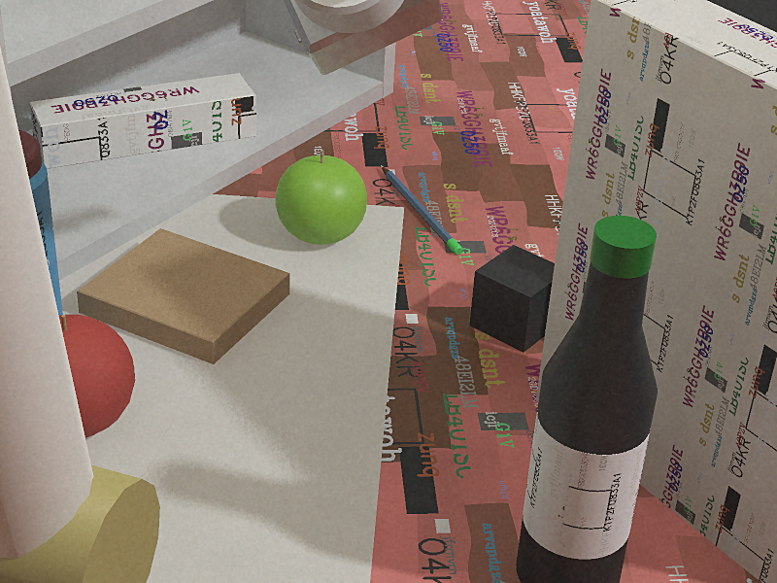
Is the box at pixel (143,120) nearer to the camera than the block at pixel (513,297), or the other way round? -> The block
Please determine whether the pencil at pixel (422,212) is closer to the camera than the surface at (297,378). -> No
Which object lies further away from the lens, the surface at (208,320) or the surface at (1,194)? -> The surface at (208,320)
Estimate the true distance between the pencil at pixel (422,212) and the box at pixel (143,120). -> 9.5 inches
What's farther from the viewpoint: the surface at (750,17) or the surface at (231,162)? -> The surface at (750,17)
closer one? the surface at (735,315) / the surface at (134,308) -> The surface at (735,315)
